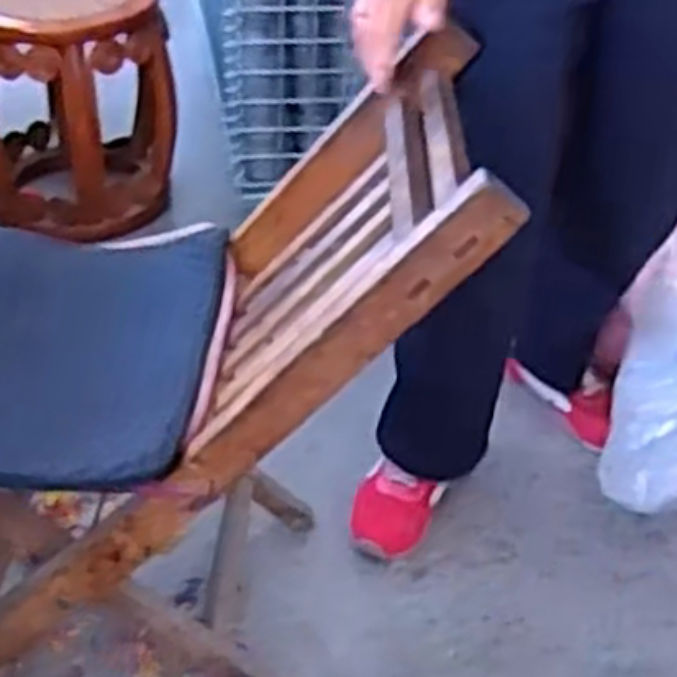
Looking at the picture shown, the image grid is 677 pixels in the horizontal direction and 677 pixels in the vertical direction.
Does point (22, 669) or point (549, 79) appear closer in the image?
point (549, 79)

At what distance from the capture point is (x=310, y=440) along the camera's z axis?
1426 millimetres

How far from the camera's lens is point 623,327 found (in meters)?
1.398

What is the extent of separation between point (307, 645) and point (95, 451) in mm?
410

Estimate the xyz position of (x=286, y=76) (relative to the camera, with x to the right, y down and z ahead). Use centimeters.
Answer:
(-7.8, -39.1, 169.0)

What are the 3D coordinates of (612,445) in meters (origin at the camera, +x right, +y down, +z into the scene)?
(0.314, 0.122, 1.334)

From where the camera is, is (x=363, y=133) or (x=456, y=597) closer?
(x=363, y=133)

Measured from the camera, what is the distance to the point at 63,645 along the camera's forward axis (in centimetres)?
125.0

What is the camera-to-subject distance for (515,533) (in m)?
1.383

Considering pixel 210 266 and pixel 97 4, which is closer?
pixel 210 266

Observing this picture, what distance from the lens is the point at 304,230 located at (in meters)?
1.114

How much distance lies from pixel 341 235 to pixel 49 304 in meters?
0.318

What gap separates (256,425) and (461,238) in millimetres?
237

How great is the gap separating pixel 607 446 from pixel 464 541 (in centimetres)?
20.1

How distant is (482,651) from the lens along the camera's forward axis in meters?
1.253

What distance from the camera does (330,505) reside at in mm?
1388

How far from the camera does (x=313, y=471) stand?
55.38 inches

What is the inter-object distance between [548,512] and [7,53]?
1.008m

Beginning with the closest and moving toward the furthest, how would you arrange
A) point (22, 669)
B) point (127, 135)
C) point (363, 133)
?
1. point (363, 133)
2. point (22, 669)
3. point (127, 135)

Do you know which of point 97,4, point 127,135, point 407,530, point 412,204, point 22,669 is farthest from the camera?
point 127,135

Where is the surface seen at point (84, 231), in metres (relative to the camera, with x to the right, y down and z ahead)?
(-0.412, -0.173, 1.856)

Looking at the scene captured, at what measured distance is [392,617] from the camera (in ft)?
4.219

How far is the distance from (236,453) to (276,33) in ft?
2.850
